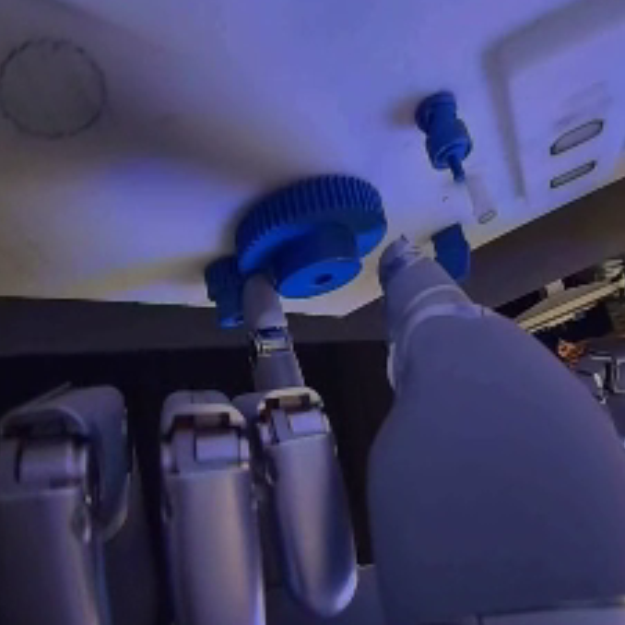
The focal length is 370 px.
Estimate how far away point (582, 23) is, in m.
0.07
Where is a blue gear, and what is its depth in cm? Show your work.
Location: (313, 239)
Endpoints: (239, 256), (386, 219)
Apparent size = √((386 - 239)² + (256 - 219)²) = 152 px
Real size ≈ 5.5 cm
Depth = focal length · real size / apparent size = 370 · 5.5 / 152 = 13.4 cm
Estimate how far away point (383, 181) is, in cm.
13.5
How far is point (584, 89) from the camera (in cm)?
9.7
